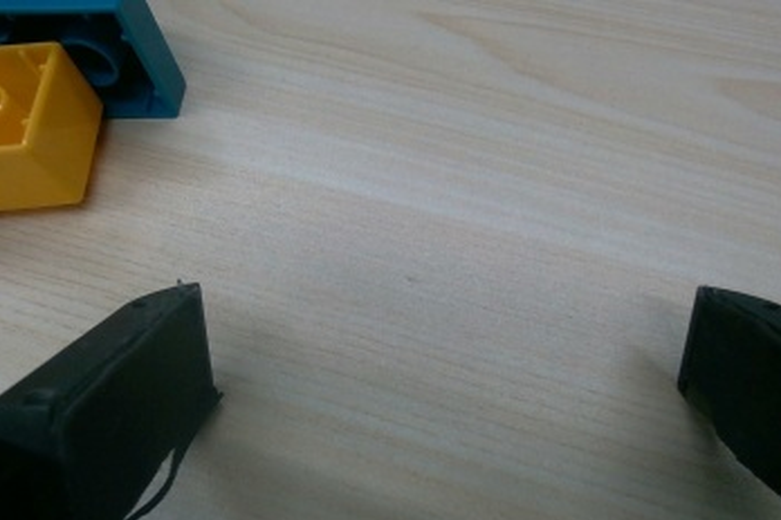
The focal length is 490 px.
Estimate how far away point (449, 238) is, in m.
0.11
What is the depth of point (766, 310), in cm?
7.1
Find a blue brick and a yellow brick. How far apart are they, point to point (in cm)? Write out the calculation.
Blue brick: at (95, 52), depth ≈ 11.6 cm
Yellow brick: at (3, 128), depth ≈ 10.0 cm
Gap across the image ≈ 2.5 cm
Depth gap = 11.6 − 10.0 = 1.6 cm
Distance = √(gap across the image² + depth gap²) = √(2.5² + 1.6²) = 3.0 cm
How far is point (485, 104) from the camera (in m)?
0.13
